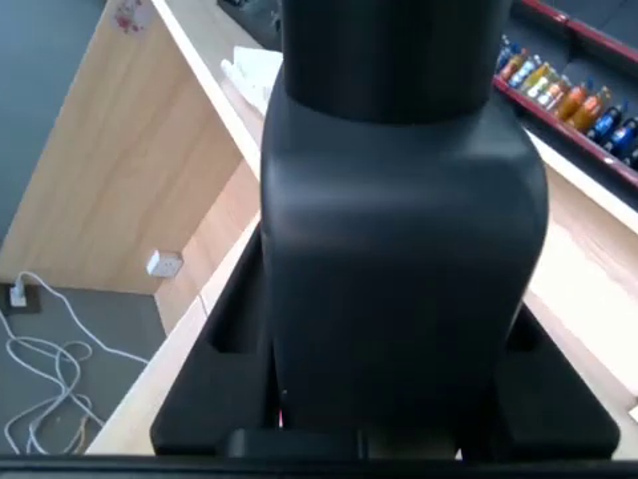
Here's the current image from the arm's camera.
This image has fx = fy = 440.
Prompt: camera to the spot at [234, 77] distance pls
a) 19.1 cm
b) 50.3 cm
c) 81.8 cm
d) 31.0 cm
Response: b

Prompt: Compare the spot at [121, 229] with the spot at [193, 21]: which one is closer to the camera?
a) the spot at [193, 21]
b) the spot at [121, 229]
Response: a

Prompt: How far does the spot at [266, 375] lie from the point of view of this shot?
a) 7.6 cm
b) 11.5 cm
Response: a

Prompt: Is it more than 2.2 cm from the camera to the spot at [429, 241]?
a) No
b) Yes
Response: b

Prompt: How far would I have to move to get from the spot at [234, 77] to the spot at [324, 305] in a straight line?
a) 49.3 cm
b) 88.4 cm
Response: a

